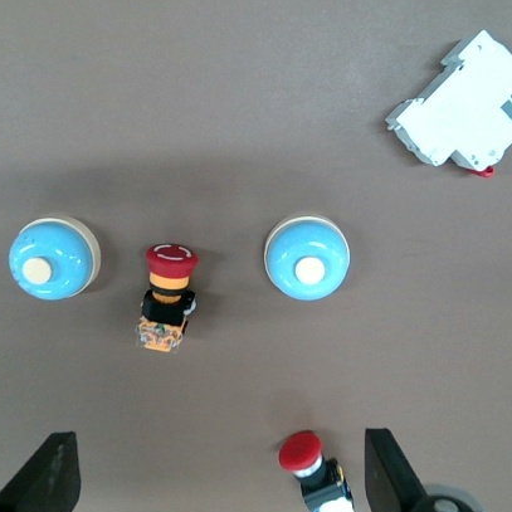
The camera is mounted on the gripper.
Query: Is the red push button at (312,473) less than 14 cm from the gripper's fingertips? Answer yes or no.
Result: No
